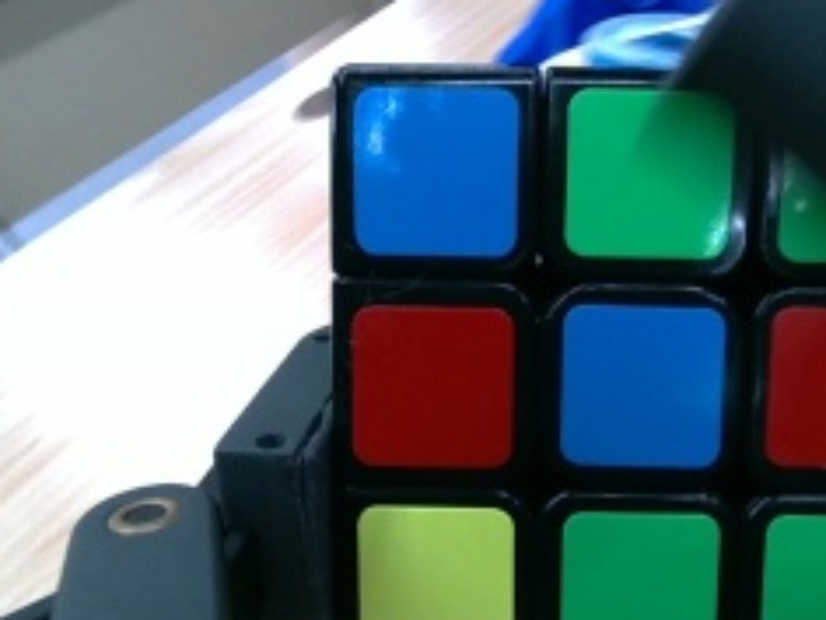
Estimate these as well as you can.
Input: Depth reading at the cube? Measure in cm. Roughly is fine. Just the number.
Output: 8
